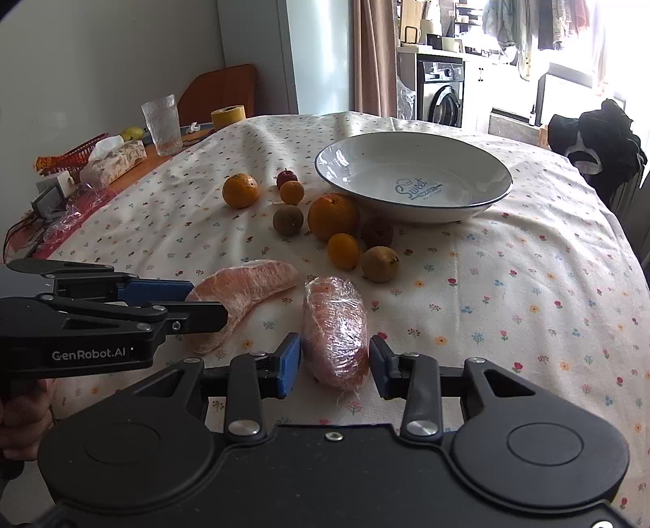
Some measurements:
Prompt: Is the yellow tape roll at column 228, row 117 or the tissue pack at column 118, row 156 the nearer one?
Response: The tissue pack

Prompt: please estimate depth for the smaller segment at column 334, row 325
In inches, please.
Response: Approx. 5.4 inches

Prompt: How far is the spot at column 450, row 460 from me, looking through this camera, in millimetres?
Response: Approx. 46 millimetres

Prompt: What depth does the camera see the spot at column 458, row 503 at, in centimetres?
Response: Approx. 3.5 centimetres

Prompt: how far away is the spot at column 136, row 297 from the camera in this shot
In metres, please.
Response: Approx. 0.165 metres

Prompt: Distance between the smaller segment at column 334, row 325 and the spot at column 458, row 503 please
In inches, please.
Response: Approx. 4.1 inches

